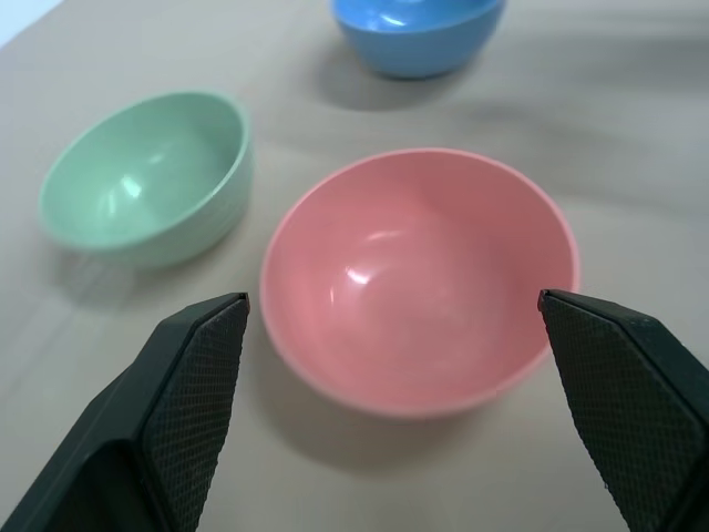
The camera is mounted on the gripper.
Operator: In this photo, does the point at (479, 30) lie less than 0.6 meters from the point the shot was taken from? (Y/N)
Robot: Y
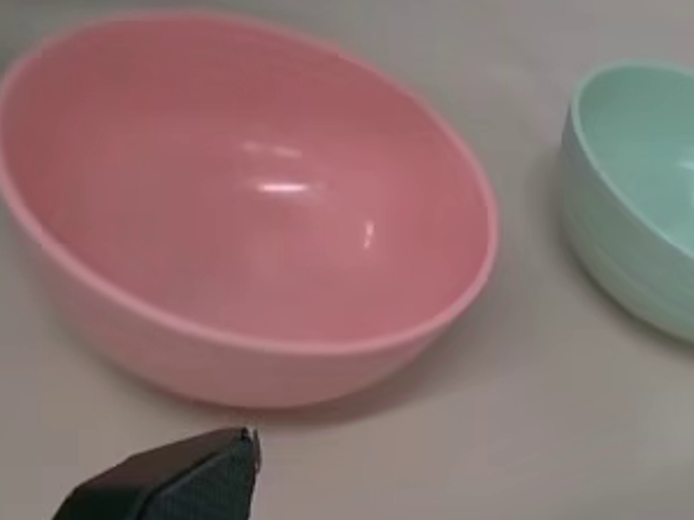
Operator: In this photo, does the point at (340, 200) lie less than 0.22 meters from the point the shot was taken from? (Y/N)
Robot: N
